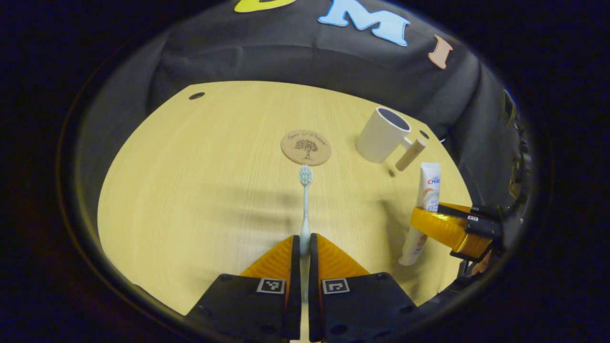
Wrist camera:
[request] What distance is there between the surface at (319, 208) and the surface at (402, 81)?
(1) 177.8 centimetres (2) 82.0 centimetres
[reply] (2) 82.0 centimetres
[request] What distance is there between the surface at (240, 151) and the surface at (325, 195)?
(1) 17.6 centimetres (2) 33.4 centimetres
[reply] (1) 17.6 centimetres
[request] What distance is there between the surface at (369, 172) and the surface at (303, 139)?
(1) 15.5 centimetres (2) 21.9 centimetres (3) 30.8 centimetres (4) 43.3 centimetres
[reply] (1) 15.5 centimetres
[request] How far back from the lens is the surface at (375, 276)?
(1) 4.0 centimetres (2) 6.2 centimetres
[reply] (2) 6.2 centimetres
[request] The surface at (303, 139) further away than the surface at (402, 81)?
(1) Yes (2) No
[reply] (2) No
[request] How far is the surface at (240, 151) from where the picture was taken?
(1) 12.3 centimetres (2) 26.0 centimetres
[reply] (2) 26.0 centimetres
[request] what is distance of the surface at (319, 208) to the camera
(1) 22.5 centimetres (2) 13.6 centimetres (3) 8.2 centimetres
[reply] (1) 22.5 centimetres
